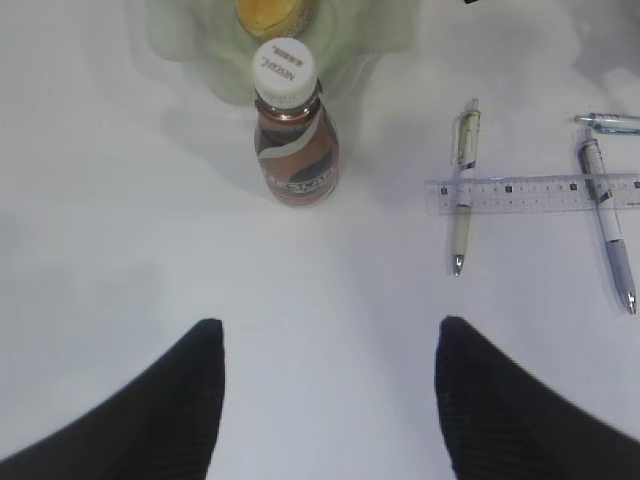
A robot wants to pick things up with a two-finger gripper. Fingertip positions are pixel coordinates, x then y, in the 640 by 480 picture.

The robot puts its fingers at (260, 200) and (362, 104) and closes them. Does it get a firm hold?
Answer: No

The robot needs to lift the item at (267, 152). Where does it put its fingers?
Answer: [[237, 115], [340, 99]]

